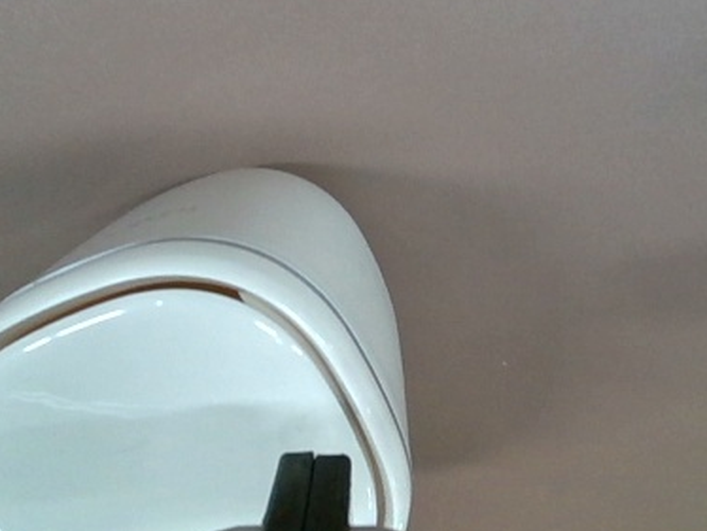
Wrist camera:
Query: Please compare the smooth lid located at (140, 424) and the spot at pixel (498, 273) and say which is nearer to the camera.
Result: The smooth lid located at (140, 424).
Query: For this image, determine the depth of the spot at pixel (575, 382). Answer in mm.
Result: About 332 mm.
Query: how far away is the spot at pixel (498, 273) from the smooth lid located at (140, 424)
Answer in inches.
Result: About 7.0 in.
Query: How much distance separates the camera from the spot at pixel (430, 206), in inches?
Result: About 12.0 in.
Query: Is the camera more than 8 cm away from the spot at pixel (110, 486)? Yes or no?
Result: Yes.
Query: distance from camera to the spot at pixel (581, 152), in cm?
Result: About 29.5 cm.
